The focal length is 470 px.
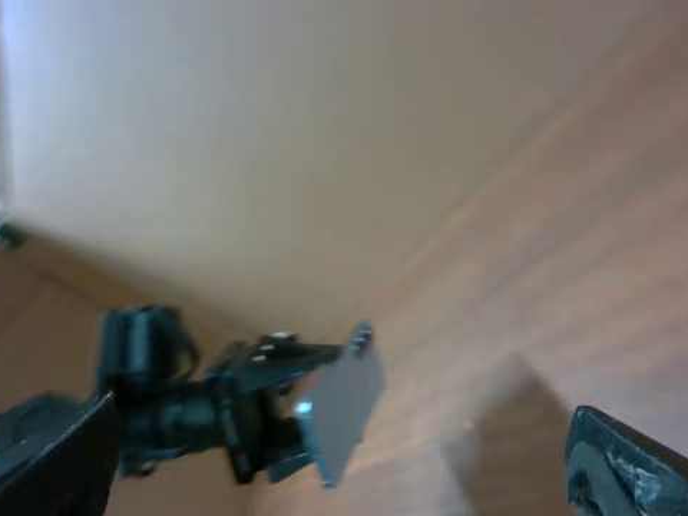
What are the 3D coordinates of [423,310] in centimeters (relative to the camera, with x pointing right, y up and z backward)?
(10.8, -7.1, -63.3)

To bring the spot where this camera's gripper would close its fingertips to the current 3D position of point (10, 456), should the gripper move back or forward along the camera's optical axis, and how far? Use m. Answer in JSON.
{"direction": "back", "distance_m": 0.027}

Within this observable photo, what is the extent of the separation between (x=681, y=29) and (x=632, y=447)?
49.4 centimetres

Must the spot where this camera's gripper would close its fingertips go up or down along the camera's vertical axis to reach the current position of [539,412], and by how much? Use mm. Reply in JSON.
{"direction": "down", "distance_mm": 77}

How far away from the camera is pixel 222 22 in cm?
60.2

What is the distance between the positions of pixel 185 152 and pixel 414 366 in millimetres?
522

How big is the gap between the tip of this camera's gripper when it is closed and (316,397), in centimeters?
24.3

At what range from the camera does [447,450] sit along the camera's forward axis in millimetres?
415

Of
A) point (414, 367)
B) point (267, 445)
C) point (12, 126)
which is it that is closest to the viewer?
point (267, 445)

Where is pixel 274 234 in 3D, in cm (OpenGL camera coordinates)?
(-13.1, 4.5, -87.7)

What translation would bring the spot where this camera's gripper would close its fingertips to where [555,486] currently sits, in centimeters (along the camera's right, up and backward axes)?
(13.3, -10.9, -19.5)

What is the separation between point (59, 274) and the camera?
1048mm

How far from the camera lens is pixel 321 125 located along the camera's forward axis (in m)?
0.676

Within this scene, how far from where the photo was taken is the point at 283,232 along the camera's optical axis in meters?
0.867

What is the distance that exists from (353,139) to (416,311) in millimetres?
264

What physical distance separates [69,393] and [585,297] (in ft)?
3.198

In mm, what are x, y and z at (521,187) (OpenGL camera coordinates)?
(212, 85, -555)

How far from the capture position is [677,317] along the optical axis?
0.274m

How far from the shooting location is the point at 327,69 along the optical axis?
61.0 centimetres

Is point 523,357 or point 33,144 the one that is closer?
point 523,357

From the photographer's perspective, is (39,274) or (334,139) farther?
(39,274)

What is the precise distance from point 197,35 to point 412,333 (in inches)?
19.55

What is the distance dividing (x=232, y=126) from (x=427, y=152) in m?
0.303

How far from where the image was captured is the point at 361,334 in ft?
1.340

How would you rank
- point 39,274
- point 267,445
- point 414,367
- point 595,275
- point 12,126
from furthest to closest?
point 39,274, point 12,126, point 414,367, point 267,445, point 595,275

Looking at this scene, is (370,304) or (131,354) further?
(370,304)

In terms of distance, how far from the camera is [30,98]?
0.795 meters
